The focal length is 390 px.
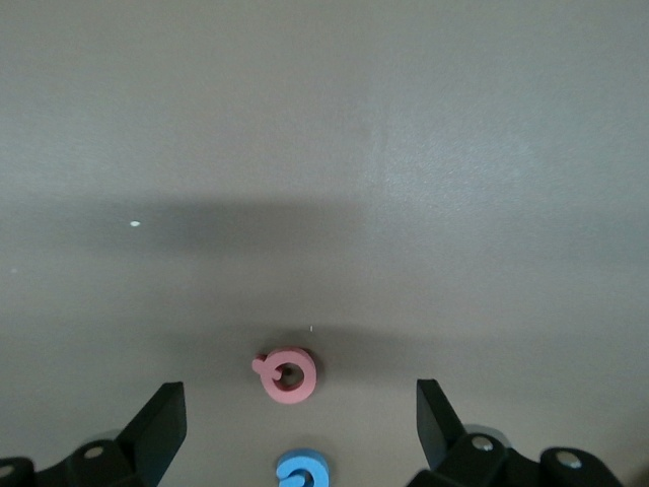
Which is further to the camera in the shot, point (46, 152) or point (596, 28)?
point (46, 152)

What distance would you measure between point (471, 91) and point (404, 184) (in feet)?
0.199

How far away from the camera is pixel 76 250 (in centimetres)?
23.1

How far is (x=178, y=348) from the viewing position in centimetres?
23.6

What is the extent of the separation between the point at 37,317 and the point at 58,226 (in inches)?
2.30

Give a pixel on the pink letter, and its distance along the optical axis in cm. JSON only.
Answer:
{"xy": [288, 374], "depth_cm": 23.6}

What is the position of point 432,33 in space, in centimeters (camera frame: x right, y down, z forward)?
(5.6, -11.3, 20.8)

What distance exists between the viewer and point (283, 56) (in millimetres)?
212

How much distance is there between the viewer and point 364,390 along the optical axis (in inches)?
9.24

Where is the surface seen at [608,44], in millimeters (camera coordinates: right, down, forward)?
(148, -106, 205)

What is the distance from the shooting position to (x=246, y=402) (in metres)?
0.238

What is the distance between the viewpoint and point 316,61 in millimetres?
212

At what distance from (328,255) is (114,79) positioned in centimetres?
15.5

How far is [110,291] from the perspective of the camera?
234mm

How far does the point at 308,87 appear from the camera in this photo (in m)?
0.214

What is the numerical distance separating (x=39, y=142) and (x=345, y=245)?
186 mm
